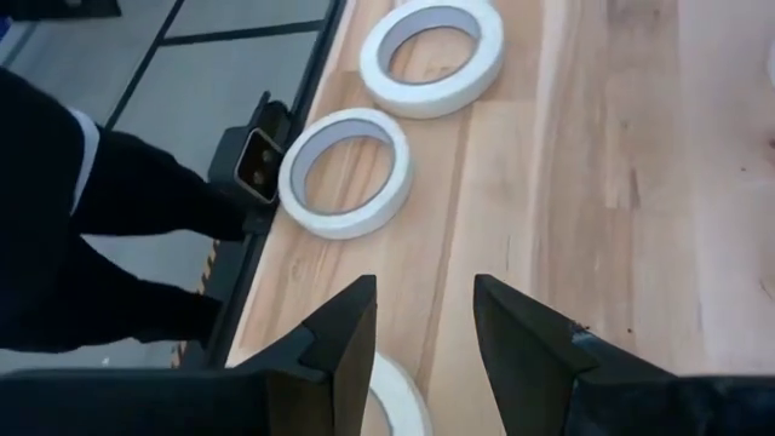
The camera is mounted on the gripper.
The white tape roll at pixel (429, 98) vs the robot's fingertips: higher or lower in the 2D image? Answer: higher
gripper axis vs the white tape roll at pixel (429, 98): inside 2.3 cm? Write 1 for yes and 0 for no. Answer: 0
